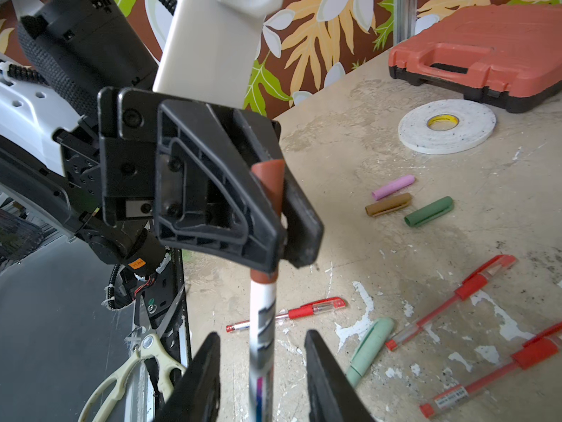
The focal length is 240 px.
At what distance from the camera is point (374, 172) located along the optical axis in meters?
0.389

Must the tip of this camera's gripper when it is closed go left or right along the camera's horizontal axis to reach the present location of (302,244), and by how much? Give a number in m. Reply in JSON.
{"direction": "right", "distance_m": 0.017}

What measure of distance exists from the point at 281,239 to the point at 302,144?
0.452 metres

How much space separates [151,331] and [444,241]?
39.0cm

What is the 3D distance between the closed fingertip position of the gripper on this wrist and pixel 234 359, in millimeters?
219

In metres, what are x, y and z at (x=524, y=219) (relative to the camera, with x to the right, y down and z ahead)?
(0.258, 0.009, 0.279)

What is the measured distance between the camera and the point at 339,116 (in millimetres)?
519

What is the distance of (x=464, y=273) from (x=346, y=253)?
11.8 centimetres

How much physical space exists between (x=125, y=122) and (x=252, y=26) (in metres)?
0.078

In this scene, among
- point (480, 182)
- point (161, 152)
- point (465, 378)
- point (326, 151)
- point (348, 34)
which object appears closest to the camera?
point (161, 152)

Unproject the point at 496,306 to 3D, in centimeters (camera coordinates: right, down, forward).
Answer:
(19.7, 8.2, 23.8)

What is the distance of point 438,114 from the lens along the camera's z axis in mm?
409

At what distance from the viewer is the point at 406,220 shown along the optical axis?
1.023 ft

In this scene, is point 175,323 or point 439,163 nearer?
point 175,323

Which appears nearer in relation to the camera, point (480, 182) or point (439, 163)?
point (480, 182)

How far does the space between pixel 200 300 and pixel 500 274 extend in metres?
0.349

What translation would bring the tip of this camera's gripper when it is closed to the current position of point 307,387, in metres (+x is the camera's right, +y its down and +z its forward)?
(0.017, -0.004, -0.027)

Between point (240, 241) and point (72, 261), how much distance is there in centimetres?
64.1

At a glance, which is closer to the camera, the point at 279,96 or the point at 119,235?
the point at 119,235

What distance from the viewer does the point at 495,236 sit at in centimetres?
27.7

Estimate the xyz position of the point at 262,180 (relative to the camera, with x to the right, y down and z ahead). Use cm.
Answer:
(-0.7, -1.0, 8.1)

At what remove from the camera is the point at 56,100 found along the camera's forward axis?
7.50 inches

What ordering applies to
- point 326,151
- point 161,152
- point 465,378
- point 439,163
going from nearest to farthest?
point 161,152 < point 465,378 < point 439,163 < point 326,151

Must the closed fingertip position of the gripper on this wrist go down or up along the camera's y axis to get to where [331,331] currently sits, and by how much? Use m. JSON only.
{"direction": "down", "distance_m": 0.073}

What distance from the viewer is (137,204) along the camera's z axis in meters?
0.121

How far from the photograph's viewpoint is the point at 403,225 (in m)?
0.318

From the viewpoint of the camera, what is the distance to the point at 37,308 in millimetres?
442
